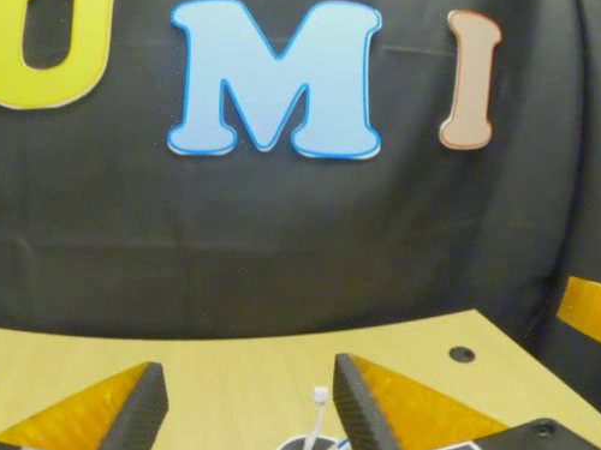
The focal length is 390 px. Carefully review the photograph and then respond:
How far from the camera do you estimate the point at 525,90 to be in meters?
0.712

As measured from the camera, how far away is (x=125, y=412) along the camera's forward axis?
82 mm

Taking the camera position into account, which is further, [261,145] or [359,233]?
[359,233]

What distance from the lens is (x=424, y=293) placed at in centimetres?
84.0

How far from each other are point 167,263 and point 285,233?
0.780 ft

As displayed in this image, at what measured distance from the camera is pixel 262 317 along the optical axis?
81.1cm

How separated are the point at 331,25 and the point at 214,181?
1.276 ft

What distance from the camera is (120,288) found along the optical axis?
2.277ft

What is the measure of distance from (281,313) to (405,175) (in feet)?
1.370

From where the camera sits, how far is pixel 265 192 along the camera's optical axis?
0.703m

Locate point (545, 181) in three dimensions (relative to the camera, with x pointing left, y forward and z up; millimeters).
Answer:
(-603, 797, 103)

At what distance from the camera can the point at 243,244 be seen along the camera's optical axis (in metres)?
0.731

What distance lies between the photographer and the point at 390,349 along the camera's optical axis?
71.5 centimetres

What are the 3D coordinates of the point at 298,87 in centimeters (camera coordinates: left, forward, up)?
(-0.3, 63.4, 27.3)

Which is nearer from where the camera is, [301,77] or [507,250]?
[301,77]

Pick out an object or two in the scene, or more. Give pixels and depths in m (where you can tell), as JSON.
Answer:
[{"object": "toothbrush", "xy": [315, 432]}, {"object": "desk", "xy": [214, 382], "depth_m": 0.577}]

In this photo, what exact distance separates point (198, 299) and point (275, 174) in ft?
1.073

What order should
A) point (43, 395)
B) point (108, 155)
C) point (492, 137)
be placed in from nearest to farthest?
point (43, 395) → point (108, 155) → point (492, 137)
